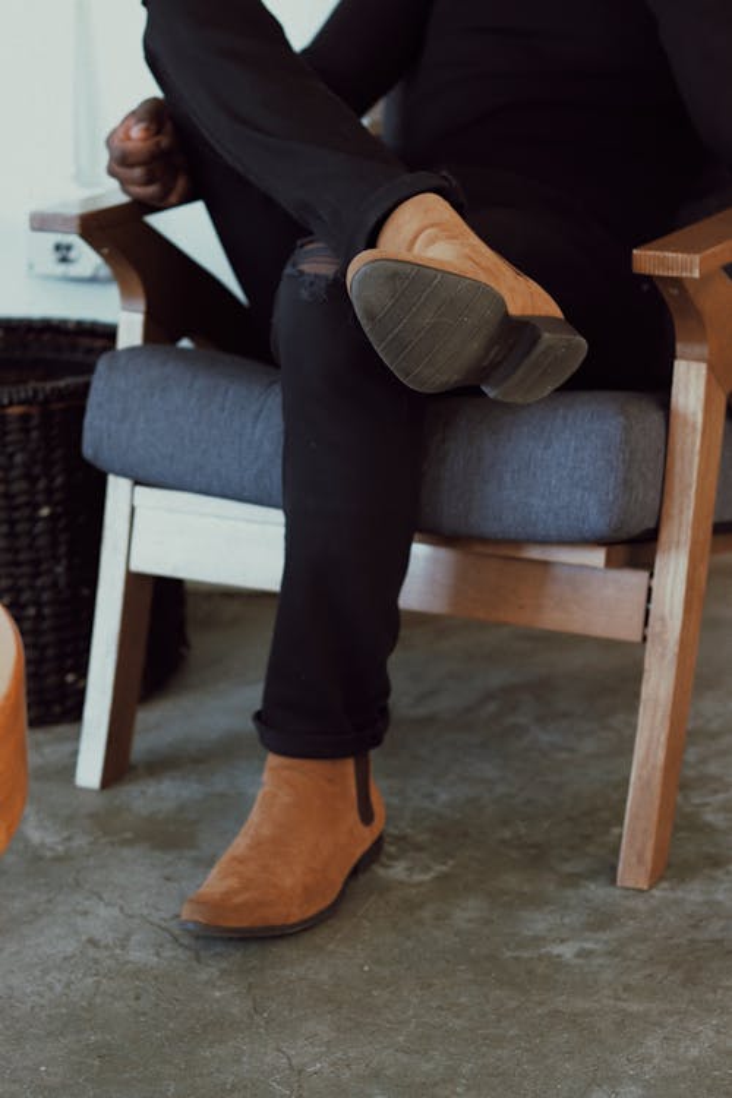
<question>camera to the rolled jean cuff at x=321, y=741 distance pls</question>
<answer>approx. 7.8 ft</answer>
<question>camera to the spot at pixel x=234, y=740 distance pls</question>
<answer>approx. 9.3 ft</answer>
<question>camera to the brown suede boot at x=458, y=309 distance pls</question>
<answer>approx. 6.9 ft</answer>
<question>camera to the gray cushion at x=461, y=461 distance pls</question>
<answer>approx. 7.8 ft</answer>
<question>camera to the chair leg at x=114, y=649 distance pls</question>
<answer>approx. 8.8 ft</answer>
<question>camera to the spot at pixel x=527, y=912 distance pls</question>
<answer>approx. 7.9 ft</answer>
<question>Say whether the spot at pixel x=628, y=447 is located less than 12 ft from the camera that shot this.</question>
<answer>yes</answer>
